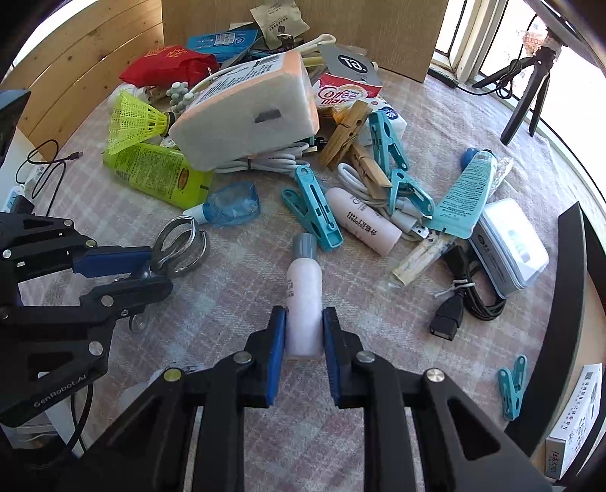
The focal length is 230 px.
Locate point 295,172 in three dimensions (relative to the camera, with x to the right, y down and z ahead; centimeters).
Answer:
(-0.5, -4.9, 13.7)

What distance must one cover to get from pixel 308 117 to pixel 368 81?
0.507ft

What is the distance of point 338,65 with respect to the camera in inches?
7.36

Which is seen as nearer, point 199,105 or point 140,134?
point 199,105

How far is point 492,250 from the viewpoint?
125 millimetres

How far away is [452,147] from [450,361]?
0.202 meters

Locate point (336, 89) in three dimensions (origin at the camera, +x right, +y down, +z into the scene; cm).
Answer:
(2.9, -14.6, 17.0)

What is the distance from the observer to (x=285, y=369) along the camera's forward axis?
0.408 feet

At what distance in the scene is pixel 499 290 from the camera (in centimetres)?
12.4

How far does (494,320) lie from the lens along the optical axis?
5.11 inches

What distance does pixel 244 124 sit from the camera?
0.112m

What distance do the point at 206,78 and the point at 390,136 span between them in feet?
0.664

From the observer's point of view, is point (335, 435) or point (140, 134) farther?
point (140, 134)

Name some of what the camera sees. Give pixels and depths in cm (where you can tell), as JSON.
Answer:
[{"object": "pale pink bottle", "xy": [304, 299], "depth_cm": 11.6}, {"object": "black container", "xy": [564, 303]}]

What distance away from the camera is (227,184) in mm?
166

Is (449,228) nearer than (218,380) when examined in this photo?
No

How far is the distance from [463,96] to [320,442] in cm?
45.1

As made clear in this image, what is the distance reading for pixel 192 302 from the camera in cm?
13.8
